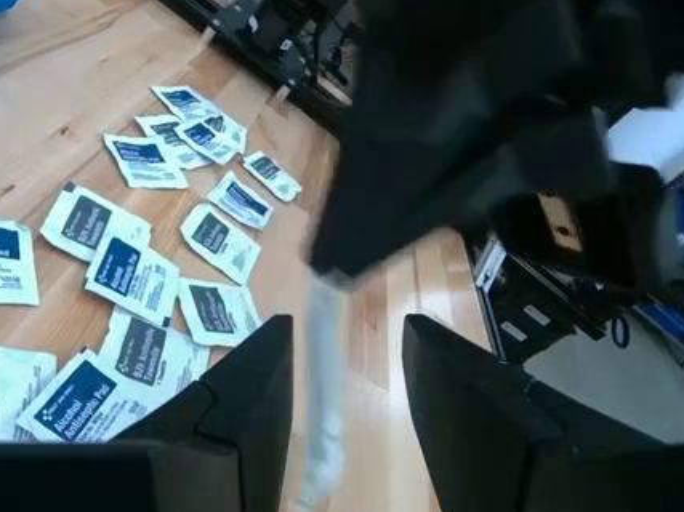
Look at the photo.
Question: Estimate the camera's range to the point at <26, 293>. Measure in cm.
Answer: 23.1

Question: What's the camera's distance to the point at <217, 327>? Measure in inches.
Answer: 11.7

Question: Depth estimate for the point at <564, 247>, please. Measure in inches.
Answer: 7.3

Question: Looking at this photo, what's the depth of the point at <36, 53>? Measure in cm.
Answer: 35.5

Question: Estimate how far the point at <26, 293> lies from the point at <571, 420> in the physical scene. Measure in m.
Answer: 0.240

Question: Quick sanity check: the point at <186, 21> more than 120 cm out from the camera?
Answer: nope

